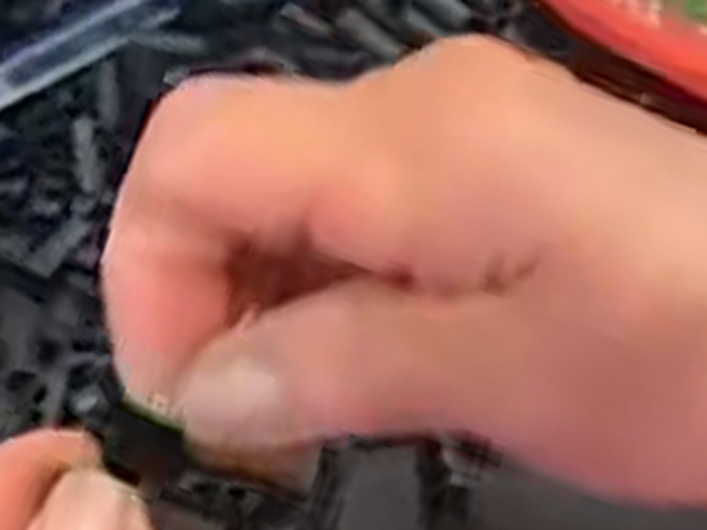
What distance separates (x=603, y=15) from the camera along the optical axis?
1.331 ft

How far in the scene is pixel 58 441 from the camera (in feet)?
0.92

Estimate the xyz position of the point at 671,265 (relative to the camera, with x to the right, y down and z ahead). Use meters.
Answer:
(0.045, 0.000, 0.237)

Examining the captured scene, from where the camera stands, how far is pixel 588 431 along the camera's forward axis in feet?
0.80

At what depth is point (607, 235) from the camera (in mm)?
236

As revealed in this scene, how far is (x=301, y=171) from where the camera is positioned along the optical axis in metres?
0.25

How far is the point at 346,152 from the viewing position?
24.4 cm

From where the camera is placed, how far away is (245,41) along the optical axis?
428mm

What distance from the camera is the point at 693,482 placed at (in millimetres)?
248

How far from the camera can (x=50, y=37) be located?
42.8cm
